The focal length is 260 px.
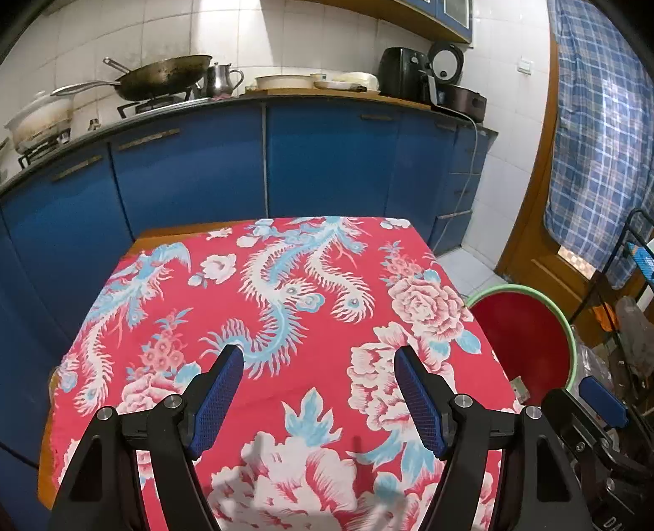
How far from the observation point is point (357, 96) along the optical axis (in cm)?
62.2

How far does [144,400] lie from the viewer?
0.191 m

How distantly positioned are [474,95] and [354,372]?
1.317 m

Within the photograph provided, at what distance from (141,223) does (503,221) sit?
5.370 ft

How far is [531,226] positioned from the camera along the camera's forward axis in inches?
41.78

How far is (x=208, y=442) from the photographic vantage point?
0.064m

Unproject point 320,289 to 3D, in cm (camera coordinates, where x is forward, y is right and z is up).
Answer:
(34.0, -0.9, -3.2)

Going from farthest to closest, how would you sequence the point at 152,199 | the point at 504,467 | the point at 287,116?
the point at 287,116, the point at 152,199, the point at 504,467

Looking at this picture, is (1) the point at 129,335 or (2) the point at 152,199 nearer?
(1) the point at 129,335

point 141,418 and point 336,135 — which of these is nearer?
point 141,418

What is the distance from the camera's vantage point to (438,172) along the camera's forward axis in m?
1.019

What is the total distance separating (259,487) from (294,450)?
0.047 meters

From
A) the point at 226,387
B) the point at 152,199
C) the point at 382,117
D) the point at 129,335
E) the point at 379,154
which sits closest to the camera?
the point at 226,387

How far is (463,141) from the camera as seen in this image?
3.244 ft

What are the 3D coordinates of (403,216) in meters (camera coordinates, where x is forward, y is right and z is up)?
(1.051, 0.321, 0.209)

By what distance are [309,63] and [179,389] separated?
1277mm

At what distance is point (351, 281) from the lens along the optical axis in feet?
1.172

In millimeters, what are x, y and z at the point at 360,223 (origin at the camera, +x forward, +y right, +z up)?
(496, 65, 81)

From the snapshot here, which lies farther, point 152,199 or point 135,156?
point 152,199

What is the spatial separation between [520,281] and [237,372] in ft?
5.275

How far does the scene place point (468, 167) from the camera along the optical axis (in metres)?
1.124

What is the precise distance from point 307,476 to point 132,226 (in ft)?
2.091

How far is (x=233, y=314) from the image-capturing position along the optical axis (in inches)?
11.71
